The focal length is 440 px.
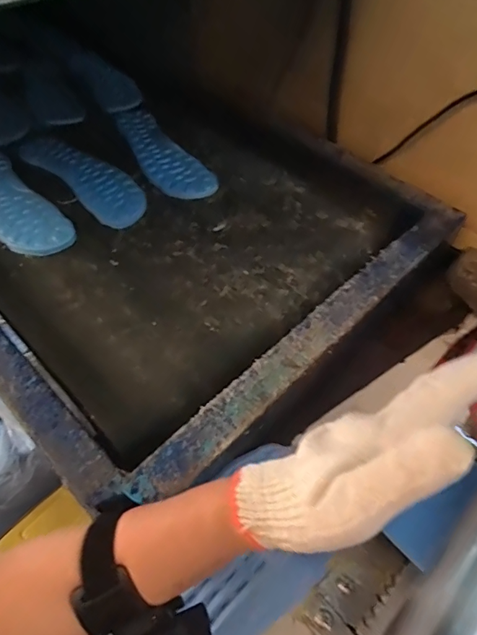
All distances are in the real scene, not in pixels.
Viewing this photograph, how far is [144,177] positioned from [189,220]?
0.123 metres

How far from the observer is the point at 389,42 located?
0.593 metres

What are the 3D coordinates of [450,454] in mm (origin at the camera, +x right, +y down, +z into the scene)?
(89, 57, 182)

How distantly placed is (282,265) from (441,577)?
385mm

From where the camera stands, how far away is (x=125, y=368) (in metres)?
0.453

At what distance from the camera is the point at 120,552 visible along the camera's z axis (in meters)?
0.252

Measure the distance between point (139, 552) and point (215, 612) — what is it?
0.174 m

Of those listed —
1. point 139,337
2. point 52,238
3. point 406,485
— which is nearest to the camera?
point 406,485

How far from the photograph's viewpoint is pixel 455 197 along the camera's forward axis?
62.0cm

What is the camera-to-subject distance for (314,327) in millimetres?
482

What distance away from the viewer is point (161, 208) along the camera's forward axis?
0.608 metres

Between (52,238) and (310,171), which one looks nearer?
(52,238)

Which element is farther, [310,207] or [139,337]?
[310,207]

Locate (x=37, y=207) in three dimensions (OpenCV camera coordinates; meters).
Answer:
(-0.269, -0.148, 0.583)

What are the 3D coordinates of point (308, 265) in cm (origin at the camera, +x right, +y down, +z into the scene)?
(8.8, -6.6, 55.2)

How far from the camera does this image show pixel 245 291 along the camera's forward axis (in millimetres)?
521

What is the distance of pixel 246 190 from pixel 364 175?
0.185 m

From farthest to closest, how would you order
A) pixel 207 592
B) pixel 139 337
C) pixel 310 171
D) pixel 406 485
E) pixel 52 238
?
pixel 310 171, pixel 52 238, pixel 139 337, pixel 207 592, pixel 406 485

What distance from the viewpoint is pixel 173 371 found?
45.7 cm

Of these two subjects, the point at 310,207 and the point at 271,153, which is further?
the point at 271,153

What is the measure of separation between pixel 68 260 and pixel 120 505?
351mm

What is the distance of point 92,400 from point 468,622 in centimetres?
34.2

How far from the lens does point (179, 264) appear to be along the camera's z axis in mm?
550
